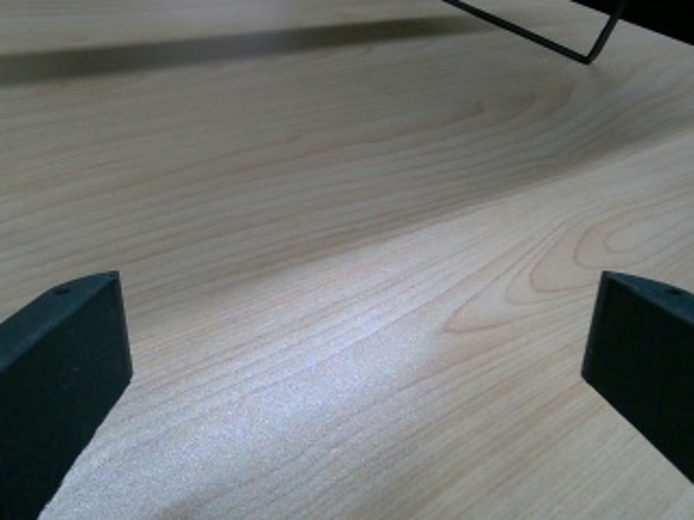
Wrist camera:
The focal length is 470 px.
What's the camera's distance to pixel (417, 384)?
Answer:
roughly 13.6 centimetres
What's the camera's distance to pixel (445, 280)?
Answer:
roughly 17.2 centimetres
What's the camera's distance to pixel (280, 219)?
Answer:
roughly 18.2 centimetres
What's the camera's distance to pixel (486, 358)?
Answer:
roughly 14.9 centimetres
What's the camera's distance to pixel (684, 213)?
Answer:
roughly 23.9 centimetres
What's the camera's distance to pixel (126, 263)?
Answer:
roughly 15.0 centimetres
